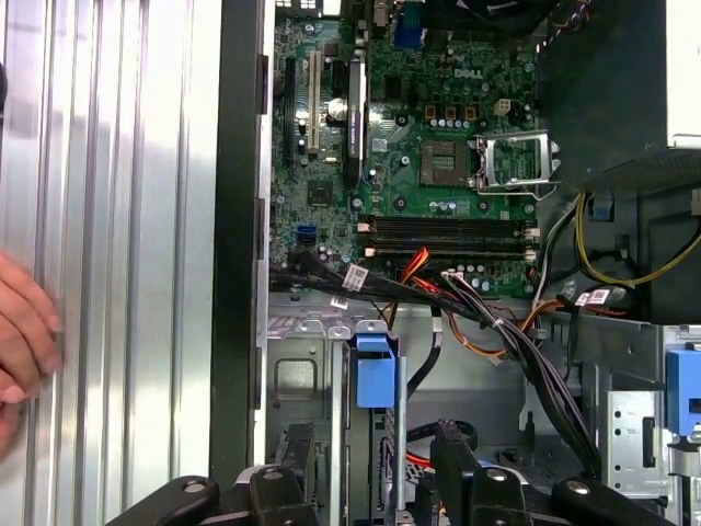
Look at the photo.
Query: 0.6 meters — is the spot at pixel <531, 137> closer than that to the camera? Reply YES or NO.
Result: YES
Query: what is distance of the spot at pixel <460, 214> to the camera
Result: around 0.388 meters
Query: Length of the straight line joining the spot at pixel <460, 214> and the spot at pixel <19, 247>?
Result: around 0.387 meters
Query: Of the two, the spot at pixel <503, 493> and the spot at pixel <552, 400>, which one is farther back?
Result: the spot at pixel <552, 400>
